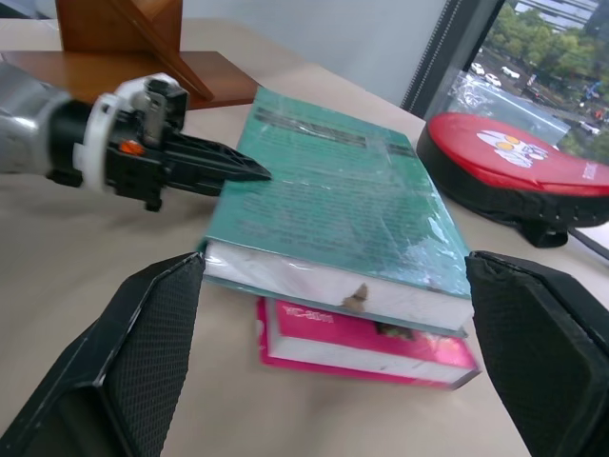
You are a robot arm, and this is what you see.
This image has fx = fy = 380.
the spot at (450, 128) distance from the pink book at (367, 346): 406 millimeters.
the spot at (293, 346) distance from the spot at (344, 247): 66 millimeters.
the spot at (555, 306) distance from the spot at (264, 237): 166 millimeters.
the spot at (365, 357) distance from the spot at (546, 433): 165 millimeters.
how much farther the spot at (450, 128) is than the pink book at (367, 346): 300 millimeters.
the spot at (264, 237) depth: 219 millimeters.
